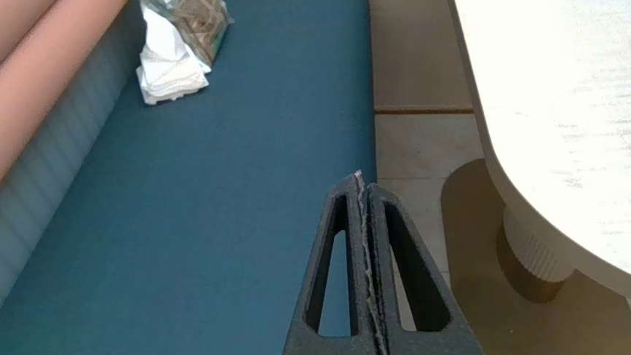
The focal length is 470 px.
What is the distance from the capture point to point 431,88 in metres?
1.73

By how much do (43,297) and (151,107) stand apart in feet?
1.51

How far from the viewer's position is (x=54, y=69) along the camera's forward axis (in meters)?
0.75

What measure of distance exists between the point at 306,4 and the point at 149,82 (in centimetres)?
51.2

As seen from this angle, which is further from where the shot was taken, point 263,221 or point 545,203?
point 263,221

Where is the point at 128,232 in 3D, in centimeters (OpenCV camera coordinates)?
(-29.9, 8.7, 75.4)

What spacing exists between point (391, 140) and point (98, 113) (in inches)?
41.03

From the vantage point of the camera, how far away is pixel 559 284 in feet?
3.62

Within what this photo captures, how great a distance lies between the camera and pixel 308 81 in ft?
3.36

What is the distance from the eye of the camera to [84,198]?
0.82 meters

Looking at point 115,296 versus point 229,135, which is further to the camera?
point 229,135

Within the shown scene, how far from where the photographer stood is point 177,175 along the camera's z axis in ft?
2.76

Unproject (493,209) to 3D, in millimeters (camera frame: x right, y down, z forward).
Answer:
(525, 93, 1395)

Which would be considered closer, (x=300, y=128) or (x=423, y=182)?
(x=300, y=128)

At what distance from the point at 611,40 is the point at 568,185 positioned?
0.746 feet

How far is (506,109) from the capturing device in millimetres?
413

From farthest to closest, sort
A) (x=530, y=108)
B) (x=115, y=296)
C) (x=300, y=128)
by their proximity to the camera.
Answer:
(x=300, y=128) > (x=115, y=296) > (x=530, y=108)

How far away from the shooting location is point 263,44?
3.787 feet

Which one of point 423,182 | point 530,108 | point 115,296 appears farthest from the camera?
point 423,182

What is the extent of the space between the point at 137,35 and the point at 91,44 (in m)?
0.29

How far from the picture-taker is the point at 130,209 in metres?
0.79

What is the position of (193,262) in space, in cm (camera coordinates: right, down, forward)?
(-18.1, 12.5, 69.7)

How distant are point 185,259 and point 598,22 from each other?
600mm
